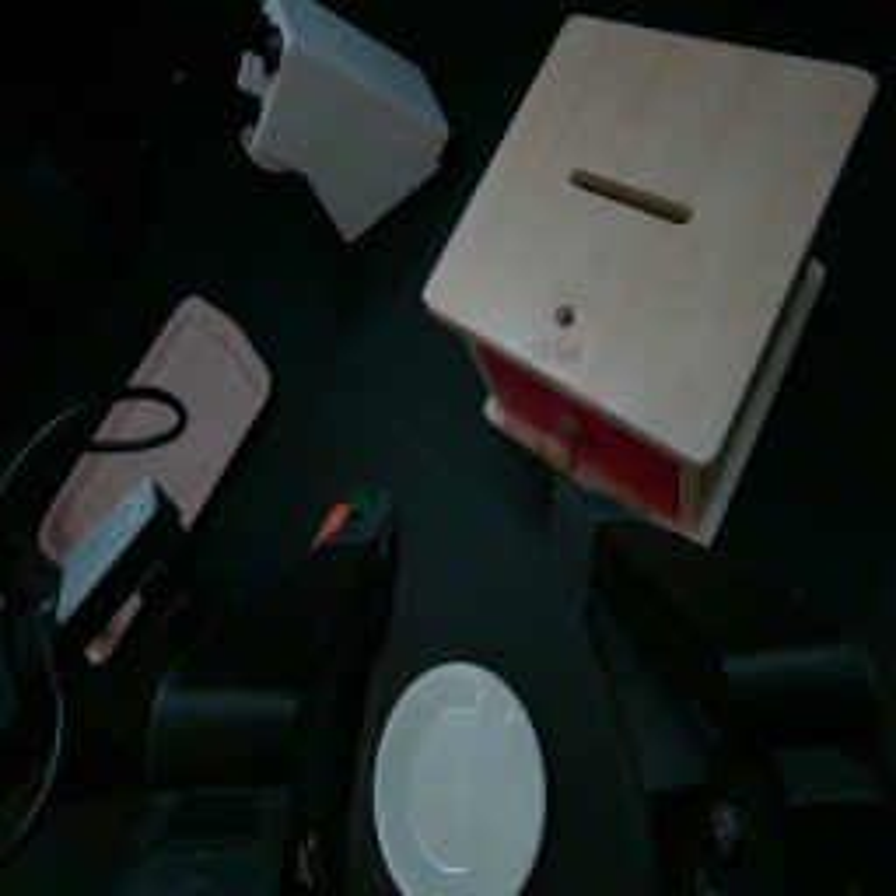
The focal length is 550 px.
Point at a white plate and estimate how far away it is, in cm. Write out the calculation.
Position in the image: (460, 775)
Opposite edges: (376, 780), (544, 780)
Apparent size = 544 - 376 = 168 px
Real size ≈ 9.6 cm
Distance = focal length · real size / apparent size = 550 · 9.6 / 168 = 31.4 cm
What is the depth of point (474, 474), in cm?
36.8
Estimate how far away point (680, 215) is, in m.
0.235
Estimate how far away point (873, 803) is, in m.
0.069
